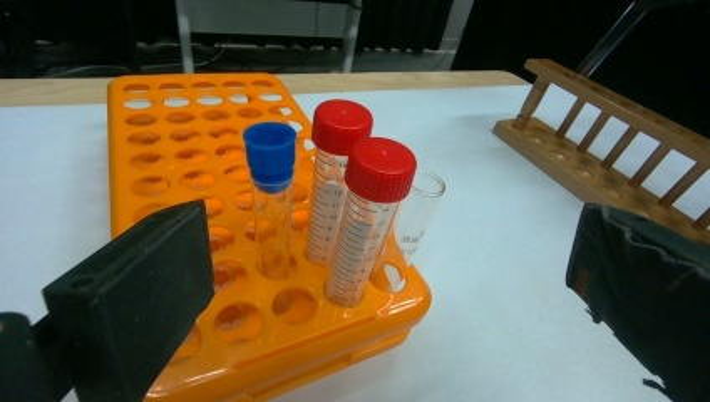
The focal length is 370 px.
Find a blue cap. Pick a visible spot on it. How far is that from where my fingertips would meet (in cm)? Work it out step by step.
Where the fingertips would meet: pixel (386, 225), depth ≈ 11.4 cm
Blue cap: pixel (270, 138), depth ≈ 11.5 cm
Forward = object depth − fingertip depth = 11.5 − 11.4 = 0.1 cm
Right of the fingertips ≈ -3.6 cm
Down from the fingertips ≈ -2.8 cm
Total distance = √(forward² + right² + down²) = √(0.1² + (-3.6)² + (-2.8)²) = 4.6 cm
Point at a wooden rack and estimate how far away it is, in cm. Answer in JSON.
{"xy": [588, 175], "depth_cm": 35.5}
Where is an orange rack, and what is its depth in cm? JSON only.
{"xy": [272, 339], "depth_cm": 13.6}
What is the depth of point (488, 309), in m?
0.226
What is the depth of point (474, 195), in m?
0.317
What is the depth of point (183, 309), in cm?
7.5
